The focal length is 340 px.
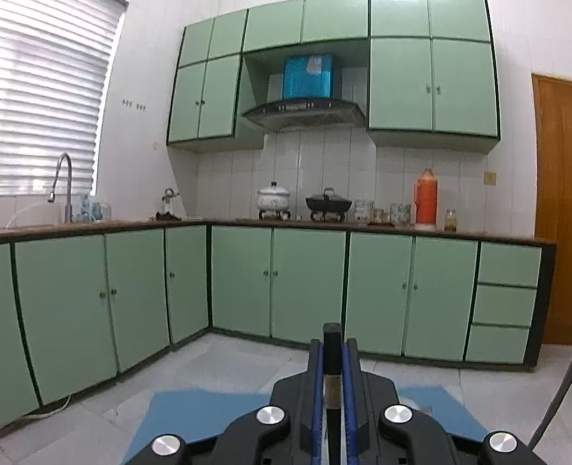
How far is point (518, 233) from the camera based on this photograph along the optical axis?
6.320 feet

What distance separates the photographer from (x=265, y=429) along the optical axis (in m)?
0.07

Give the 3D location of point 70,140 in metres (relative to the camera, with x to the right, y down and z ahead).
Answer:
(-1.311, -0.572, 1.691)

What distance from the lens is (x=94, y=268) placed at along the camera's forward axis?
4.456ft

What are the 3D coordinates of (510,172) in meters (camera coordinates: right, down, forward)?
(1.513, -0.453, 1.932)

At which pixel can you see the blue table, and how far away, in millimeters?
(178, 416), 493 millimeters

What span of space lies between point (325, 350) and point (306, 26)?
2381 millimetres

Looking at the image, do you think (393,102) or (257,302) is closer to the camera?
(393,102)

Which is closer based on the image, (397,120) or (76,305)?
(76,305)

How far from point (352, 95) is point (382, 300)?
4.950 feet

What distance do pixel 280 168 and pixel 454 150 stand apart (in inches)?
50.70

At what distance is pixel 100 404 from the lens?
123.0 cm

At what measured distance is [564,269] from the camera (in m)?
1.79

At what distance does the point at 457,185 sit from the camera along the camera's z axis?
208.6 cm

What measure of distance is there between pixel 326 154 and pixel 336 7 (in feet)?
3.59

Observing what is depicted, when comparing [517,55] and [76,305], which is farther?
[517,55]

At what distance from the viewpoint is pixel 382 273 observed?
1.79m

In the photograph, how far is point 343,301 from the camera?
1.89 m

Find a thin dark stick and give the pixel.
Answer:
(332,444)
